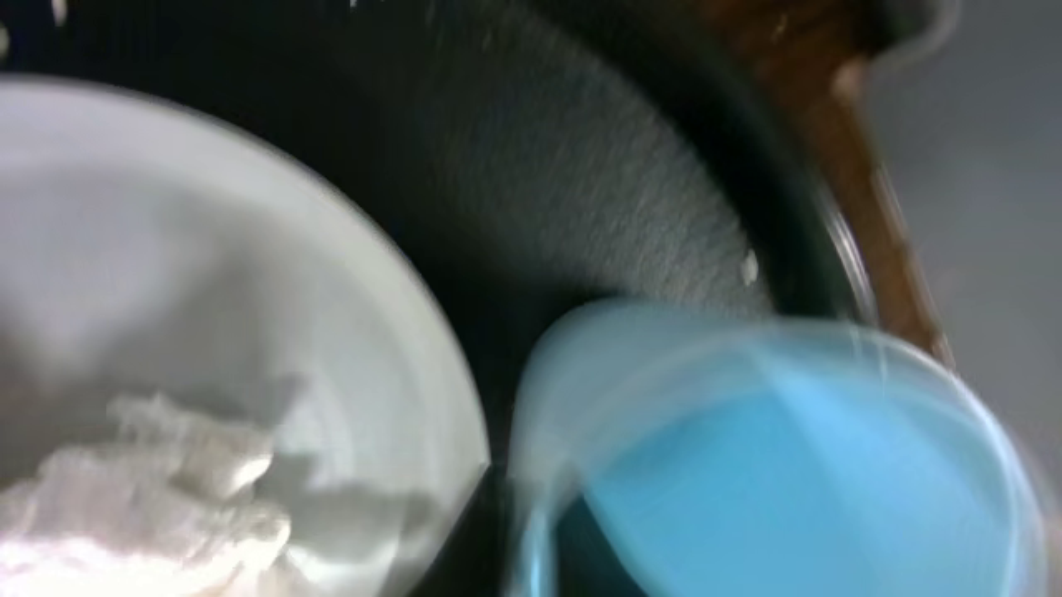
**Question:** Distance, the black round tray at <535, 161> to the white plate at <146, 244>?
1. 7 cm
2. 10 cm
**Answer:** 2

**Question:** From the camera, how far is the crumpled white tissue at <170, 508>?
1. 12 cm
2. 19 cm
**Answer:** 1

